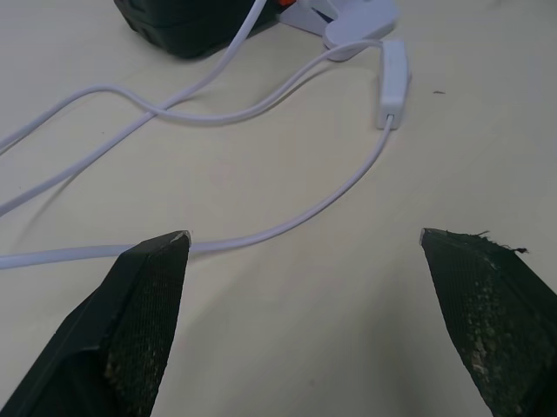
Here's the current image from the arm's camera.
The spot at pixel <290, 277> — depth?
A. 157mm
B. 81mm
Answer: A
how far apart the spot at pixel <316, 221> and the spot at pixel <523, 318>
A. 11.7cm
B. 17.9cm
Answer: A
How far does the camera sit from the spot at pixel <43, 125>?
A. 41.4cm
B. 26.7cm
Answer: B
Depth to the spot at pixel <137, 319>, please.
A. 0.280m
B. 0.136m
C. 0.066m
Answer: C
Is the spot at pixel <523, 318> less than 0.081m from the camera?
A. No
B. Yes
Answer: B
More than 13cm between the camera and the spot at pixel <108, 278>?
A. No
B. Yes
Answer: A
